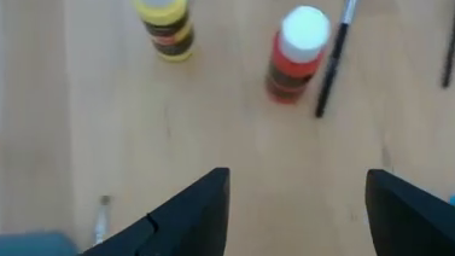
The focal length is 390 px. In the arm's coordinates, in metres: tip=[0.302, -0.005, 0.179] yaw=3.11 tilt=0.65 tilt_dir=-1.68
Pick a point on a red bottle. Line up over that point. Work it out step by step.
Red bottle: at (293, 54)
Where the gripper would land: (262, 217)
Offset right in the picture ≈ 0.014 m
Offset up in the picture ≈ 0.086 m
Picture right, in the arm's axes = (cos(yaw), sin(yaw)) = (cos(3.11), sin(3.11)) = (-1.000, 0.032)
Picture up, in the arm's axes = (-sin(yaw), cos(yaw)) = (-0.032, -1.000)
Move = offset right × picture right + offset up × picture up = 0.014 × (-1.000, 0.032) + 0.086 × (-0.032, -1.000) = (-0.017, -0.086) m
New position = tip + move = (0.302, -0.005) + (-0.017, -0.086) = (0.285, -0.091) m
Distance to move = √((-0.017)² + (-0.086)²) = 0.088 m
Lined up before moving (within 0.02 m)? 0.088 ≥ 0.02, so no
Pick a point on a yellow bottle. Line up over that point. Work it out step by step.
Yellow bottle: at (162, 11)
Where the gripper would land: (262, 217)
Offset right in the picture ≈ -0.065 m
Offset up in the picture ≈ 0.120 m
Picture right, in the arm's axes = (cos(yaw), sin(yaw)) = (cos(3.11), sin(3.11)) = (-1.000, 0.032)
Picture up, in the arm's axes = (-sin(yaw), cos(yaw)) = (-0.032, -1.000)
Move = offset right × picture right + offset up × picture up = -0.065 × (-1.000, 0.032) + 0.120 × (-0.032, -1.000) = (0.061, -0.122) m
New position = tip + move = (0.302, -0.005) + (0.061, -0.122) = (0.363, -0.127) m
Distance to move = √(0.061² + (-0.122)²) = 0.136 m
Lined up before moving (within 0.02 m)? 0.136 ≥ 0.02, so no
